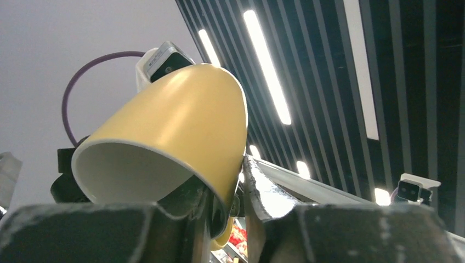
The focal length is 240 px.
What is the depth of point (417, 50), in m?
1.372
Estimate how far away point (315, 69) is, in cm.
194.3
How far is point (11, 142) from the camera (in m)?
0.594
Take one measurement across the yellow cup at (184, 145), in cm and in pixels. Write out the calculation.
Real size ≈ 6.6 cm
Endpoints: (110, 118), (241, 166)
Apparent size = sqrt((241 - 110)^2 + (166 - 118)^2) = 140 px
